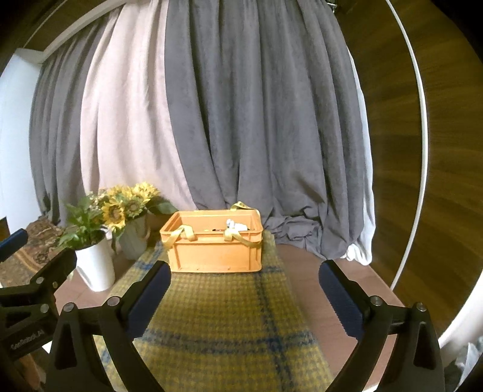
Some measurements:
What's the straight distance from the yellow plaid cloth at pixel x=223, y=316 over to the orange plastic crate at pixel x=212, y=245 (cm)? The real-world distance between the yellow plaid cloth at pixel x=223, y=316 and the orange plastic crate at pixel x=212, y=245 is approximately 20.1cm.
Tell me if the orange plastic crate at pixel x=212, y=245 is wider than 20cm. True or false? True
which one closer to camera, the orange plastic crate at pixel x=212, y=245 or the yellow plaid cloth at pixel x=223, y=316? Of the two, the orange plastic crate at pixel x=212, y=245 and the yellow plaid cloth at pixel x=223, y=316, the one nearest the camera is the yellow plaid cloth.
